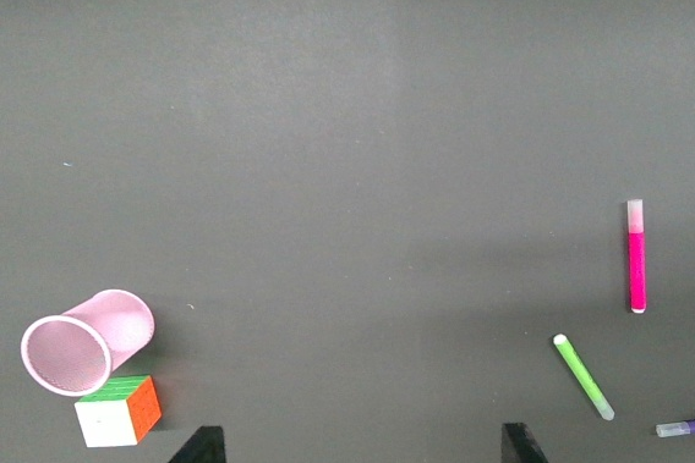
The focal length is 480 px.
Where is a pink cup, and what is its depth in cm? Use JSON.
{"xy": [75, 347], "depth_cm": 52.2}
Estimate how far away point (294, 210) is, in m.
0.528
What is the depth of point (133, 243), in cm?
54.1
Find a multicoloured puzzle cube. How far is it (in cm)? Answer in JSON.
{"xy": [118, 414], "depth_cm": 53.6}
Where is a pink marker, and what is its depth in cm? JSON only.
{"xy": [638, 280], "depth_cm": 53.7}
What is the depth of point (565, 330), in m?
0.564
